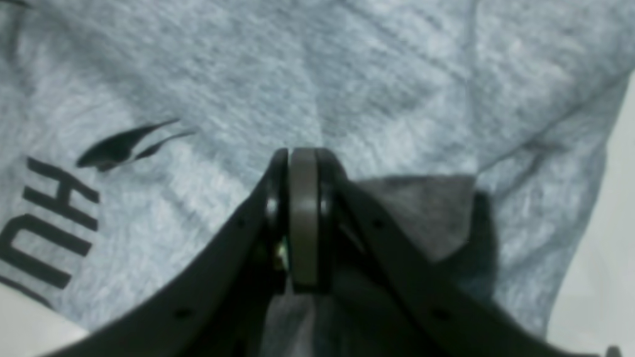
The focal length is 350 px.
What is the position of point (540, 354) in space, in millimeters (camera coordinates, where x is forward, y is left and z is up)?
(51, -33, -26)

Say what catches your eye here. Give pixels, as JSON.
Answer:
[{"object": "t-shirt", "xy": [344, 53]}]

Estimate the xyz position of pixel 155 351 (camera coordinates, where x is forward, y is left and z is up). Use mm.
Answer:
(48, 23, -25)

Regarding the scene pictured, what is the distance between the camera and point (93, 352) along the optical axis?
0.047 metres

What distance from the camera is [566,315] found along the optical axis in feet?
0.387

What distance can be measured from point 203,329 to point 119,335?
1.2 centimetres

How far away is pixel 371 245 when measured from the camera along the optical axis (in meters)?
0.076

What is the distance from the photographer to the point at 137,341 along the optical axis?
50mm

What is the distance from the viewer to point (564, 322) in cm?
11.8

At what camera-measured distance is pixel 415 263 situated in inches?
2.80

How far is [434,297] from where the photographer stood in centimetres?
6.2

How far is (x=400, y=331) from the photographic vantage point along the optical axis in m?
0.060
